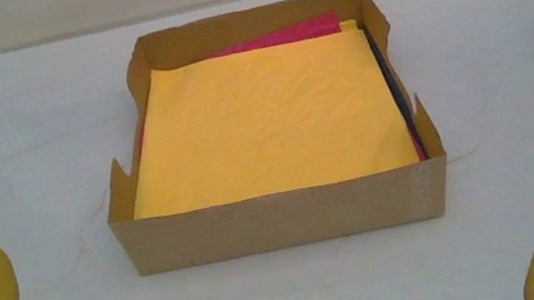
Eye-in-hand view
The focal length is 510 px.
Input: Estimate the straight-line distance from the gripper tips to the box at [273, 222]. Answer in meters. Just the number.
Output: 0.221
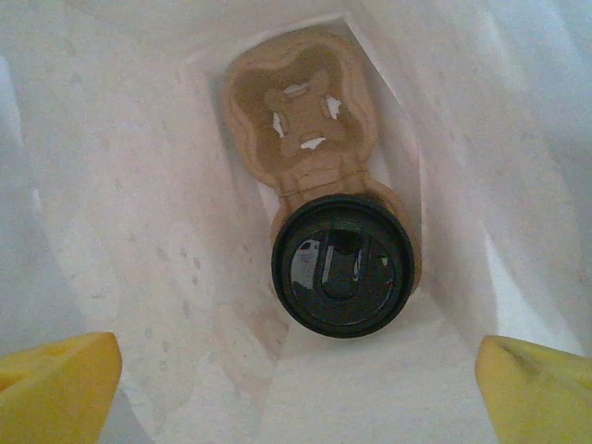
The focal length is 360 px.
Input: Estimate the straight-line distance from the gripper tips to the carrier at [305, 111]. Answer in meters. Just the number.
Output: 0.224
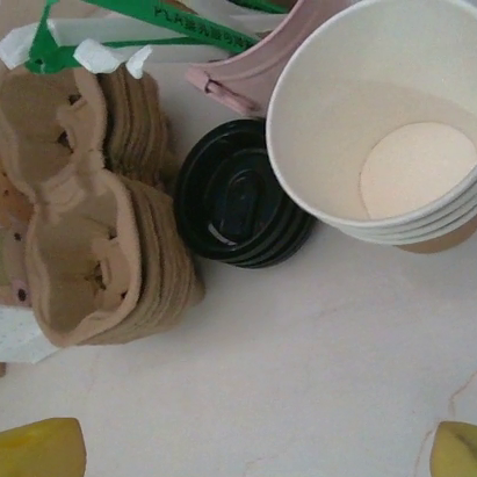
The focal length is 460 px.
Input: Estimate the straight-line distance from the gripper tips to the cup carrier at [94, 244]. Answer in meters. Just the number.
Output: 0.272
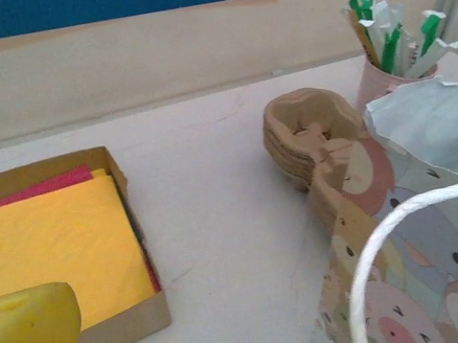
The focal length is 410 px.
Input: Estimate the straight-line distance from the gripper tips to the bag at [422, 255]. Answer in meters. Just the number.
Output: 0.117
